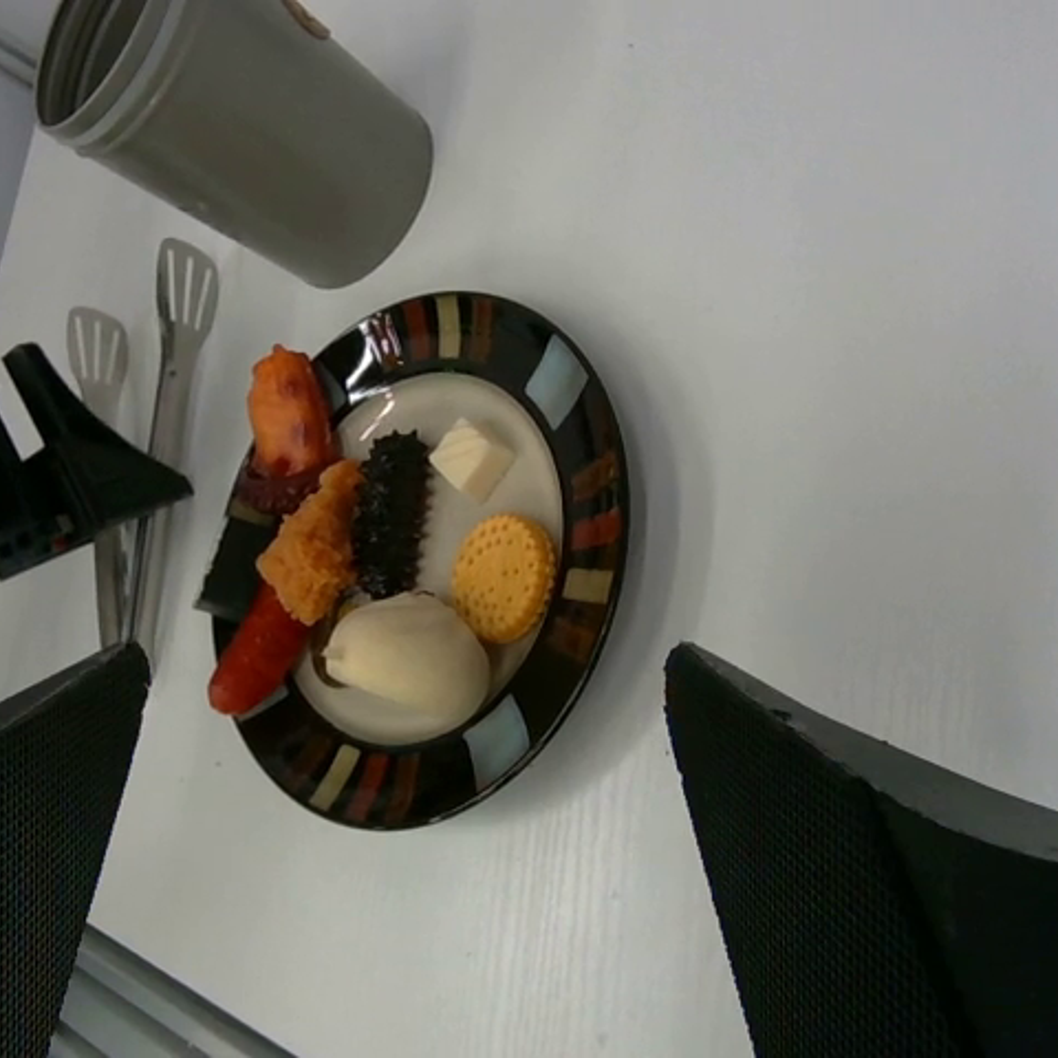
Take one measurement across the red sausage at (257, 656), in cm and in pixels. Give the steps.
Actual size ≈ 2.8 cm
Edge pixels: (230, 641), (286, 672)
Apparent size = sqrt((286 - 230)^2 + (672 - 641)^2) = 64 px
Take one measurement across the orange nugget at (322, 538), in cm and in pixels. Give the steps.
Actual size ≈ 3.3 cm
Edge pixels: (292, 514), (351, 560)
Apparent size = sqrt((351 - 292)^2 + (560 - 514)^2) = 75 px
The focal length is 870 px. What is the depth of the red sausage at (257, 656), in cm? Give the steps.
Depth = focal length * actual size / apparent size = 870 * 2.8 / 64 = 38.1 cm
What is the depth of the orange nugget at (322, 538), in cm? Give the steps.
Depth = focal length * actual size / apparent size = 870 * 3.3 / 75 = 38.3 cm
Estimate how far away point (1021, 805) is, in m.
0.081
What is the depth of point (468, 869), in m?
0.327
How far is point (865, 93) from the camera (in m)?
0.294
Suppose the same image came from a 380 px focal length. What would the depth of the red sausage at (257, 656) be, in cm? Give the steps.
Depth = focal length * actual size / apparent size = 380 * 2.8 / 64 = 16.6 cm
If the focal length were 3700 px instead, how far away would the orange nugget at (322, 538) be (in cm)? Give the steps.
Depth = focal length * actual size / apparent size = 3700 * 3.3 / 75 = 162.8 cm
